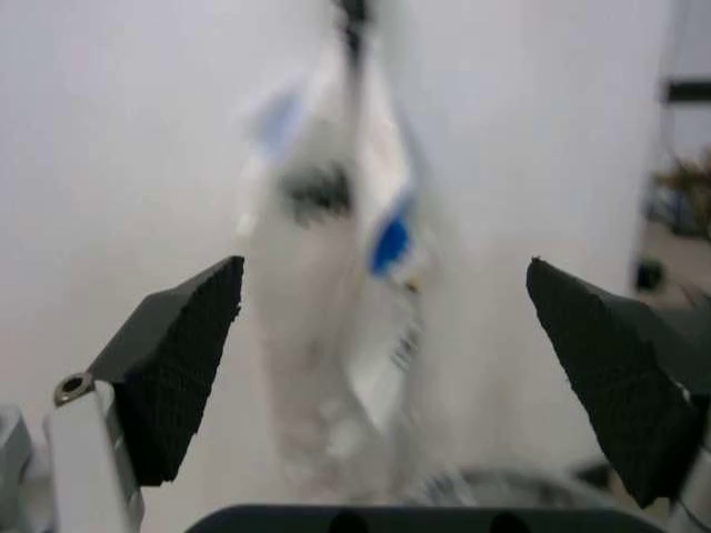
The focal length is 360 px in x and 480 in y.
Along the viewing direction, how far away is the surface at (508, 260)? 49.8 centimeters
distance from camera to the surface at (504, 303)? 51.0 centimeters
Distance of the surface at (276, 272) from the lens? 35.0 centimeters
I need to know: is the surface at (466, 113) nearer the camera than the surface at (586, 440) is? yes
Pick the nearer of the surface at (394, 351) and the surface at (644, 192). the surface at (394, 351)
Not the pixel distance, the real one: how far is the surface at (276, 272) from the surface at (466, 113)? 27.0 centimeters
